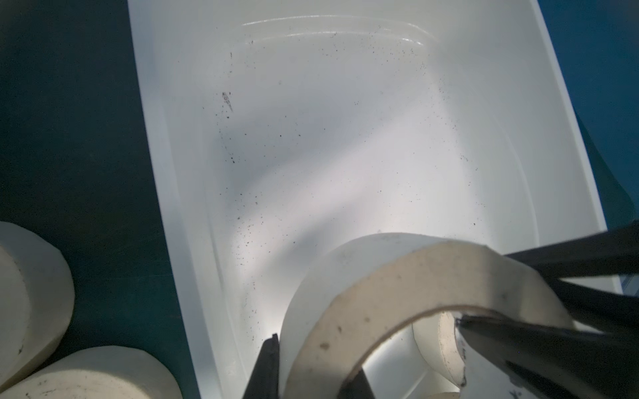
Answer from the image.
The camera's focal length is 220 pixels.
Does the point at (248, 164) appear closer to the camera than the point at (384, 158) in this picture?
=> Yep.
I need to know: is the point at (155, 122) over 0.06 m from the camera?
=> Yep.
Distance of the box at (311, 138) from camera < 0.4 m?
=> Yep.
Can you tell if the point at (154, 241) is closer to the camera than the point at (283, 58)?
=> Yep.
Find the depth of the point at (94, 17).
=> 0.184 m.
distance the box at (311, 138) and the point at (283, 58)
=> 0.079 m.
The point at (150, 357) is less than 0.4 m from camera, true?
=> Yep.
